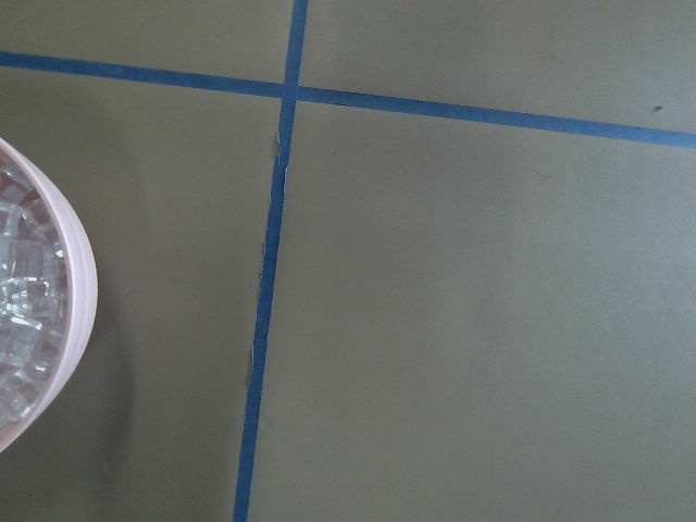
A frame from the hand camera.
**What's the depth to the surface at (148,321)? Tell me briefly.**
The depth is 0.343 metres.

**I want to know how far the surface at (287,244) is from the surface at (269,88). Tell me briefly.**
Just about 0.108 metres.

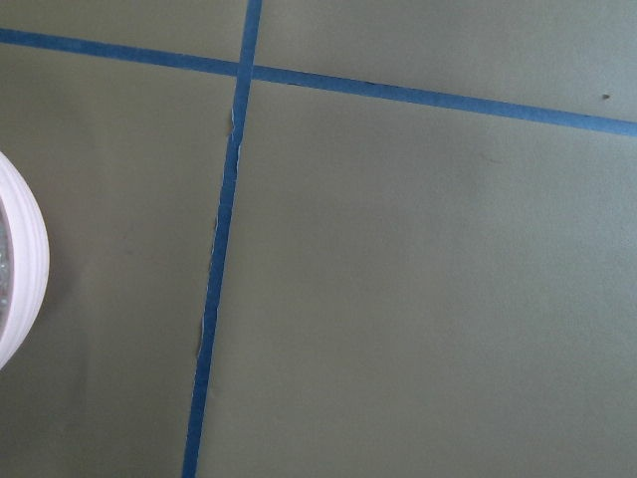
**What's the depth to the surface at (585,353)? Tell me briefly.**
The depth is 0.337 metres.

**I want to know how far the surface at (585,353) is from the surface at (341,178). Tell me briefly.**
Just about 0.220 metres.

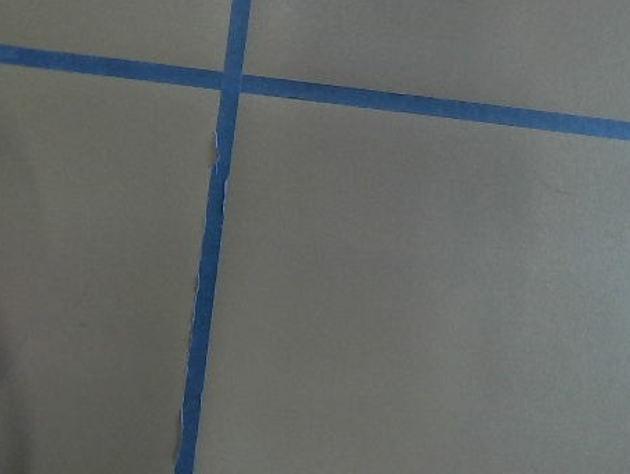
**What's the depth to the surface at (392,29)? Tell me briefly.**
The depth is 0.355 metres.

**I want to know how far the surface at (35,17) is from the surface at (453,50). Tell me briefly.**
Just about 0.226 metres.

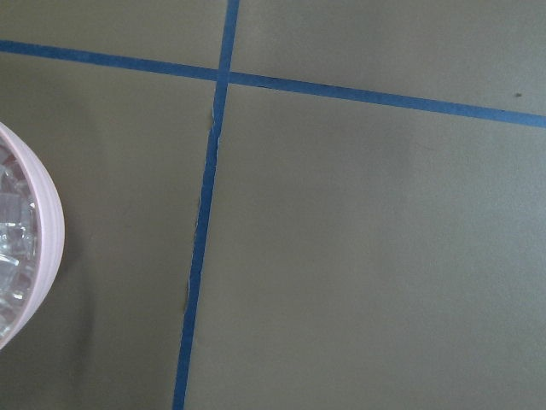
**What's the depth to the surface at (224,43)? Tell me briefly.**
The depth is 0.341 metres.

**I want to know how far the surface at (182,35) is from the surface at (319,181). Tell me briefly.**
Just about 0.173 metres.

